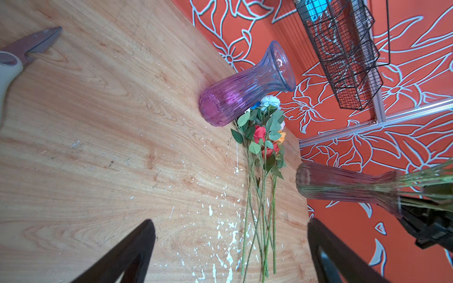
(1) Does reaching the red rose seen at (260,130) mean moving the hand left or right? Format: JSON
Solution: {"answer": "right"}
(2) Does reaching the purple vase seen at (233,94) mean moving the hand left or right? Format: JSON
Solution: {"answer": "right"}
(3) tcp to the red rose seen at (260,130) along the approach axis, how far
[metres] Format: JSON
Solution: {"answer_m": 0.399}
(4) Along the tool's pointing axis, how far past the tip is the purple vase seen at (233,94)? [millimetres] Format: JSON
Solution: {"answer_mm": 295}
